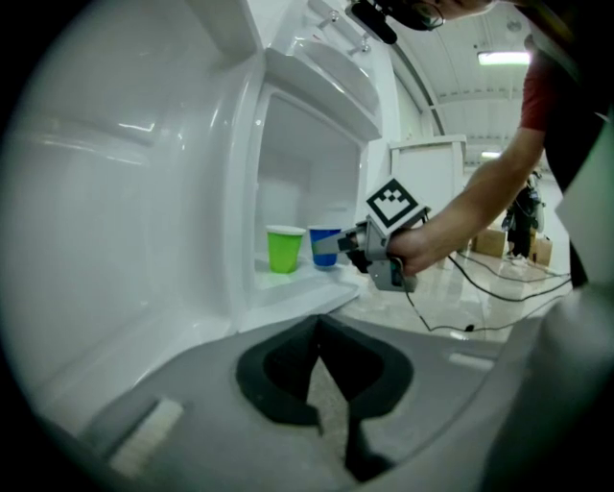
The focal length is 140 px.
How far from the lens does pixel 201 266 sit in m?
0.111

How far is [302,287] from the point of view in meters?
0.254

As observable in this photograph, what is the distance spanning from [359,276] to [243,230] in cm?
28.7

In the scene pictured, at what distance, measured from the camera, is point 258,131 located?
0.149 meters

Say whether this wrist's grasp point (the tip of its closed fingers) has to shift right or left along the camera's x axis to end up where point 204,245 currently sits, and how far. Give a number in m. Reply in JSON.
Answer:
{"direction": "left", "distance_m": 0.104}

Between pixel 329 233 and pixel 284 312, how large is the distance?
0.158 m

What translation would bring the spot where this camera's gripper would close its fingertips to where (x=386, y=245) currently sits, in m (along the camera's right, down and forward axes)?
(0.089, -0.052, 0.071)

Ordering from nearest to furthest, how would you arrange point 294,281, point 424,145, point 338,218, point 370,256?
point 370,256 < point 294,281 < point 338,218 < point 424,145

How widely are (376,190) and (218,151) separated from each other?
0.194 metres

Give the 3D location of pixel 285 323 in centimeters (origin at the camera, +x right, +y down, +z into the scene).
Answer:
(-1.9, 5.4, 9.0)

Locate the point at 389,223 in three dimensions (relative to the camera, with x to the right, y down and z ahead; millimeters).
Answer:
(100, -27, 176)

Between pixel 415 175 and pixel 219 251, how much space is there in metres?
1.227

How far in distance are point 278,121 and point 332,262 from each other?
30.2 centimetres

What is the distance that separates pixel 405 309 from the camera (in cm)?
29.3

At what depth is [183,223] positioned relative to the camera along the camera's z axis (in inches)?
3.74

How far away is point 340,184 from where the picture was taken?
34.4 cm

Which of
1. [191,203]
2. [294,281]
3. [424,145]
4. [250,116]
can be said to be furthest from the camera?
[424,145]

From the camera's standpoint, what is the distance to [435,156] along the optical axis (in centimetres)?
74.7

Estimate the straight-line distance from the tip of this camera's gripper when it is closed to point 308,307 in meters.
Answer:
0.123

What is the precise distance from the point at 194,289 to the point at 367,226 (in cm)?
21.7

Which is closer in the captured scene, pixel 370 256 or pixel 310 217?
pixel 370 256

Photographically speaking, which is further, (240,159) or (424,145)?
(424,145)

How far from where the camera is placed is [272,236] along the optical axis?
0.779 feet

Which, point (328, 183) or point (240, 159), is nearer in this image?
point (240, 159)

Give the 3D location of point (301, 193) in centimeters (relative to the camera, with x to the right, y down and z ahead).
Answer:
(-3.3, -14.4, 39.7)

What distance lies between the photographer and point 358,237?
0.711 feet

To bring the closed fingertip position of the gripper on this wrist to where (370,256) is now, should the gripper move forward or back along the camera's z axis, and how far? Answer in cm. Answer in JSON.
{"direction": "forward", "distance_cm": 8.8}
